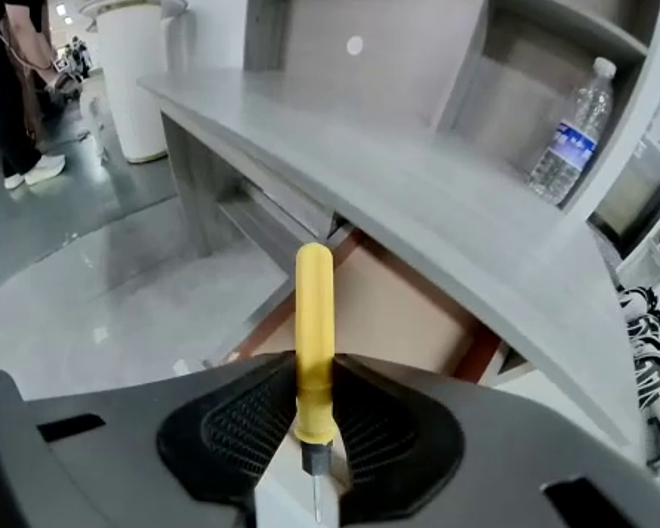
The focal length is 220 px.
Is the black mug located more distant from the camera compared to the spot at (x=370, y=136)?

Black mug not found

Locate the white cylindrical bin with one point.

(x=133, y=68)

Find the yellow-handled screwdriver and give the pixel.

(x=314, y=321)

